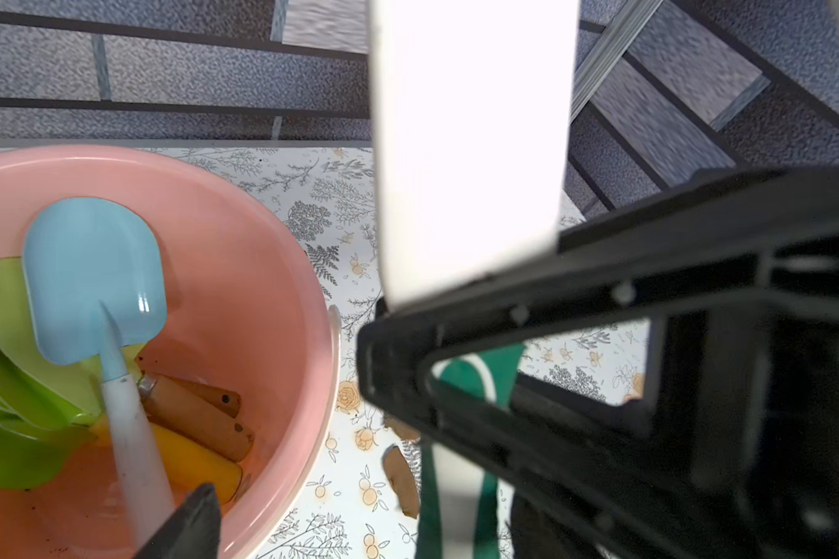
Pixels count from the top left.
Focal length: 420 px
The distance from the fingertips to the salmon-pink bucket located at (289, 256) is 15.3 cm.
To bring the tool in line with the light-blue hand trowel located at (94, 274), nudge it left.
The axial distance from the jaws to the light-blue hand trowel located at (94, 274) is 13.8 cm.
